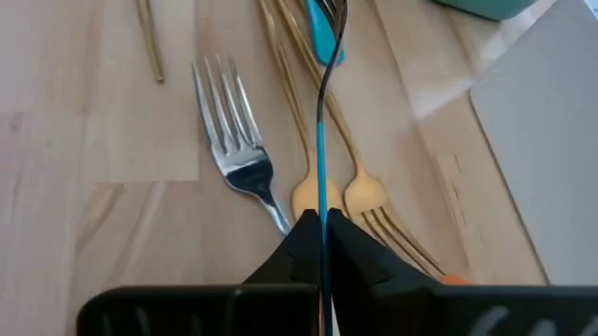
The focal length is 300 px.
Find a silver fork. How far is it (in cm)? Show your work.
Pixel: (239, 154)
Edges: (214, 157), (261, 140)
Apparent size = sqrt((261 - 214)**2 + (157 - 140)**2) = 50 px
Actual size ~ 2.5 cm
Distance = focal length * actual size / apparent size = 300 * 2.5 / 50 = 15.0 cm
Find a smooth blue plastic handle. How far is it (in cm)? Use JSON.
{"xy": [322, 35], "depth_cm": 20.0}
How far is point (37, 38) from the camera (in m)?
0.143
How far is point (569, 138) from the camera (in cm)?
17.3
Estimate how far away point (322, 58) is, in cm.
19.3
